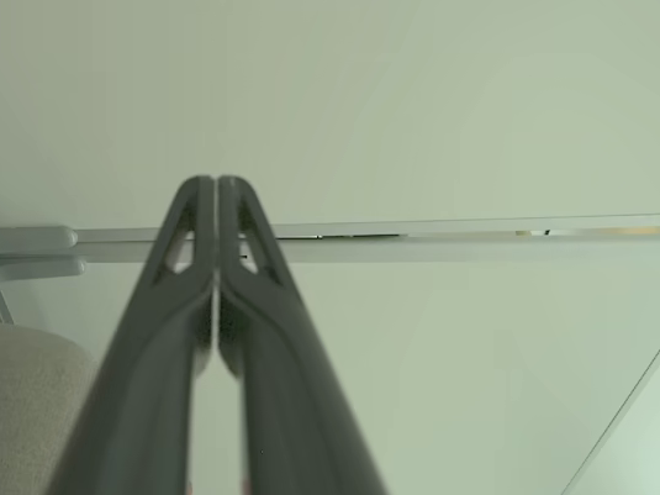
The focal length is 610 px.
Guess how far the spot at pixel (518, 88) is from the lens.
I'd estimate 77.9 centimetres.
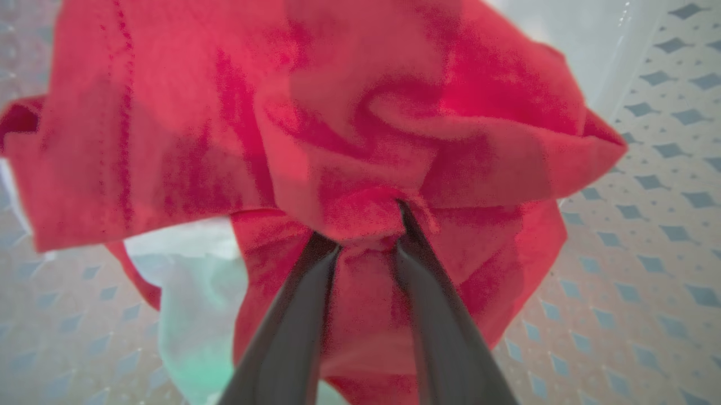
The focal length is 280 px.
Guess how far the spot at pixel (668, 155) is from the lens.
I'd estimate 9.6 centimetres.
